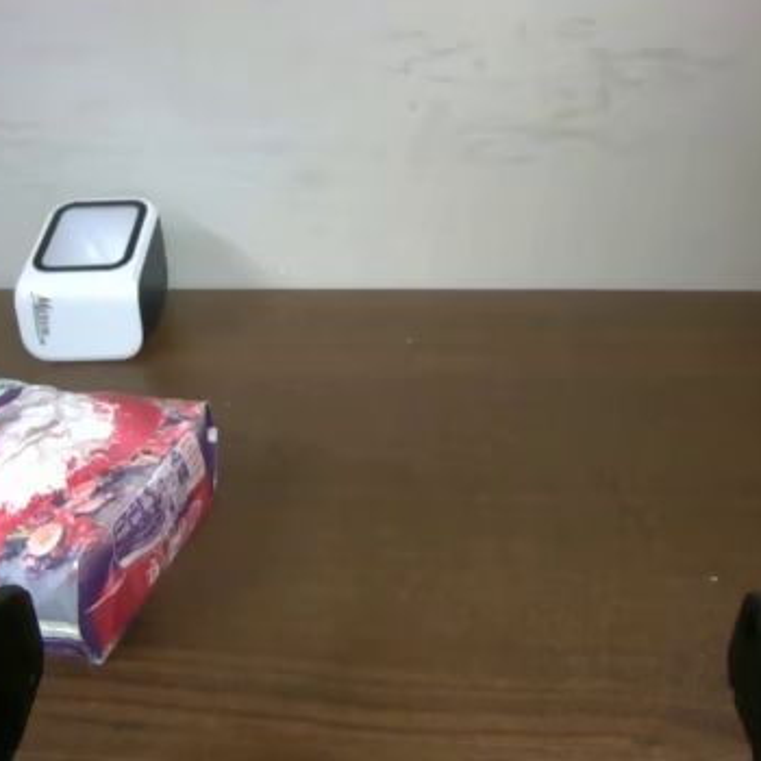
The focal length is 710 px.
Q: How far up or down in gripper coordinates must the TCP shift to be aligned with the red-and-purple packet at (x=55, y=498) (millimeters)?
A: down 102 mm
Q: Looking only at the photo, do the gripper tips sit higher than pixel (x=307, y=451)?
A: no
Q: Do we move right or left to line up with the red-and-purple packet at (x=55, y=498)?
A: left
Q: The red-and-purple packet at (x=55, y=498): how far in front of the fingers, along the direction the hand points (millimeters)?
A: 173 mm
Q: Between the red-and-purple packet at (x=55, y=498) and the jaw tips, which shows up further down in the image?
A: the jaw tips
